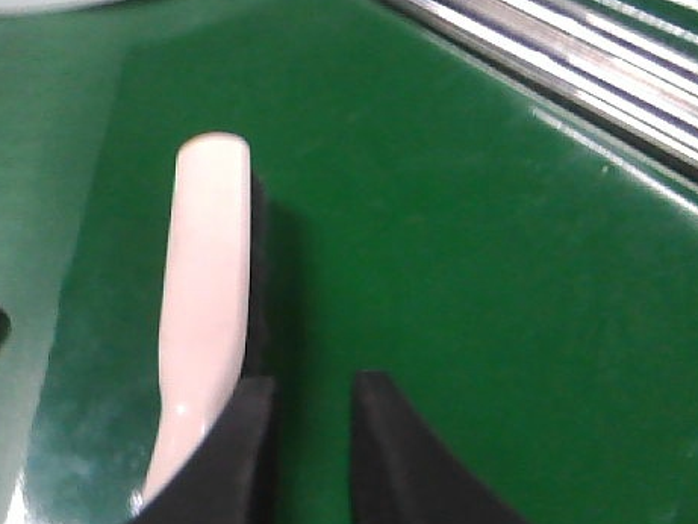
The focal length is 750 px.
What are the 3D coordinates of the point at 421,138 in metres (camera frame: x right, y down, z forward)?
(0.042, -0.072, 0.438)

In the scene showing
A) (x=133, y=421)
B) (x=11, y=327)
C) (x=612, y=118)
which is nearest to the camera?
(x=133, y=421)

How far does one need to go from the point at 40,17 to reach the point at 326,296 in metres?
0.329

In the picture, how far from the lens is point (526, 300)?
0.369 metres

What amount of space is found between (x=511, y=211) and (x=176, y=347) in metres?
0.195

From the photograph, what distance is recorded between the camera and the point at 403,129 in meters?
0.443

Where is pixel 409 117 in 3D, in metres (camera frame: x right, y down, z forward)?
(0.036, -0.087, 0.449)

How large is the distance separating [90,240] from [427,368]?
0.202m

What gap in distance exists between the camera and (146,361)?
1.202 feet

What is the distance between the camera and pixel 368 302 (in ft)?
1.234

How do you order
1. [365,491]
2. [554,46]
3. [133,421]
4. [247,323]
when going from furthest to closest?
[554,46] > [133,421] > [247,323] > [365,491]

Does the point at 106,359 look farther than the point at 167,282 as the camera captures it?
Yes

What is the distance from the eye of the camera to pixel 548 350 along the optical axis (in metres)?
0.353

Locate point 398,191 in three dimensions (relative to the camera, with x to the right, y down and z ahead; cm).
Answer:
(2.8, -3.9, 41.7)

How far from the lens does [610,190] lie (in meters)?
0.403

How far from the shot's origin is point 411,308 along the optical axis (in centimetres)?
37.2

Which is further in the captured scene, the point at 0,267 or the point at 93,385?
the point at 0,267

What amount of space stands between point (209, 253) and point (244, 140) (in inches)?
5.49

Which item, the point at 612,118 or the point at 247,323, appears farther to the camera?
the point at 612,118

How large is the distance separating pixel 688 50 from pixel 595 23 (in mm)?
58

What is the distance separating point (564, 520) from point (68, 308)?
0.847 feet

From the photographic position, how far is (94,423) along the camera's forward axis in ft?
1.146

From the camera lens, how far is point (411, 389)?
0.347 m
